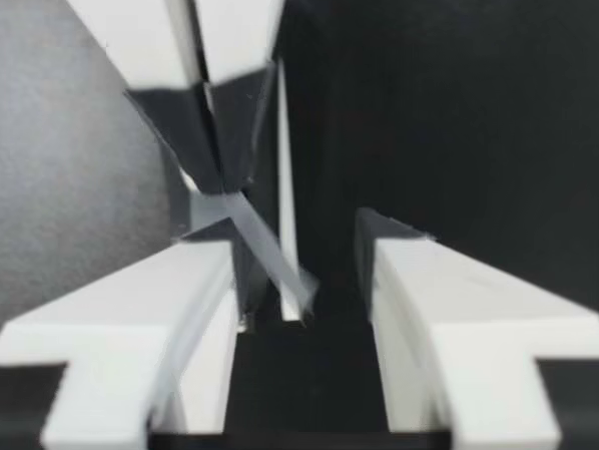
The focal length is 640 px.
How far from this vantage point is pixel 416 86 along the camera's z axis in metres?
0.327

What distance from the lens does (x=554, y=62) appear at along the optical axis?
12.63 inches

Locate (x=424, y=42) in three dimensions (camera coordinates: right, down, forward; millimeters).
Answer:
(63, -92, 324)

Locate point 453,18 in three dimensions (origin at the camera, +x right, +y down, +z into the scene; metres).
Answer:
(0.077, -0.104, 0.321)

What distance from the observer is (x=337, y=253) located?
1.128ft

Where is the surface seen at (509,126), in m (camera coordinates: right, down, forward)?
(0.107, -0.050, 0.327)

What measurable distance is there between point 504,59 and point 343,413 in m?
0.207

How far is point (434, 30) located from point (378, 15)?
0.096ft

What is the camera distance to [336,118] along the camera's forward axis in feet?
1.091

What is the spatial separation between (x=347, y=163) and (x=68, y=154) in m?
0.151

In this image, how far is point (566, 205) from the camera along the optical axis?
1.084 ft

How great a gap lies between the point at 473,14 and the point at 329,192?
115 mm

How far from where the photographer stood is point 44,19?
1.104 feet

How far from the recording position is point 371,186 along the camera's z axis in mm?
336

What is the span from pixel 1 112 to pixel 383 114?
205 mm

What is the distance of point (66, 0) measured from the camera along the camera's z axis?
13.15 inches

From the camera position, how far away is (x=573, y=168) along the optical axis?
0.328 metres

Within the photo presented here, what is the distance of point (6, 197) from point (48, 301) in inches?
2.44
